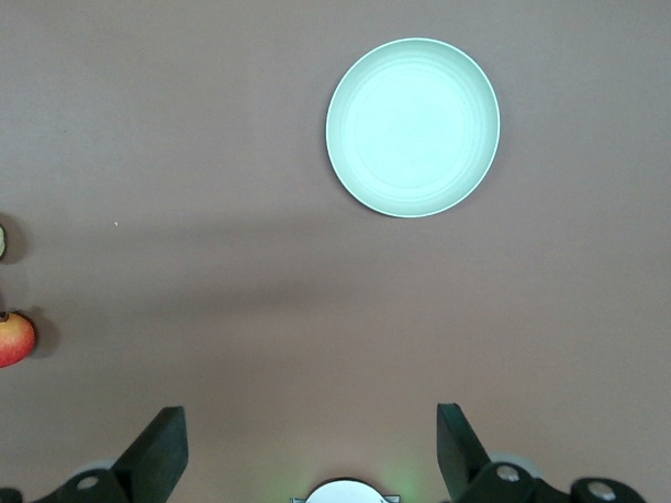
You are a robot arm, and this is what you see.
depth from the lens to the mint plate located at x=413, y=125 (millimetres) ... 566
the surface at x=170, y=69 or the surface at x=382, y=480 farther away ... surface at x=382, y=480
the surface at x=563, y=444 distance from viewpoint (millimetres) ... 676
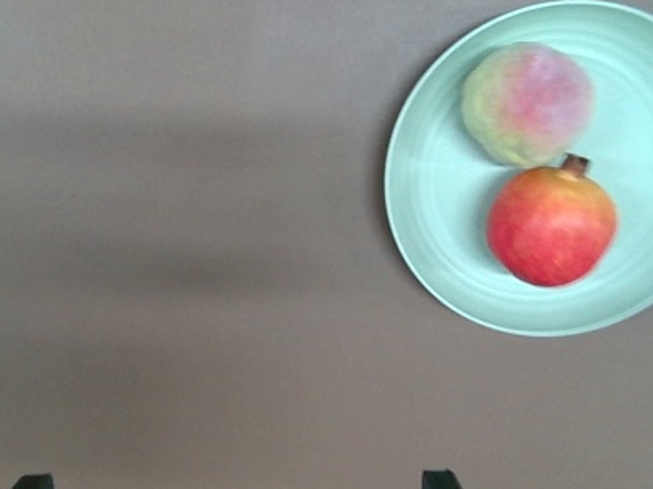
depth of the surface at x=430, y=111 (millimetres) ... 429
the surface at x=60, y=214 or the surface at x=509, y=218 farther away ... surface at x=60, y=214
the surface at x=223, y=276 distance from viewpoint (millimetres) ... 473
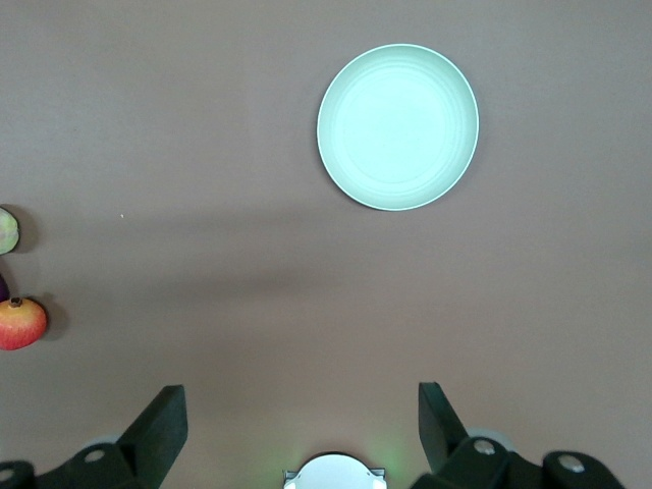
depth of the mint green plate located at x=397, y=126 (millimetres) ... 565
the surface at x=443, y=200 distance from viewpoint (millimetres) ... 593
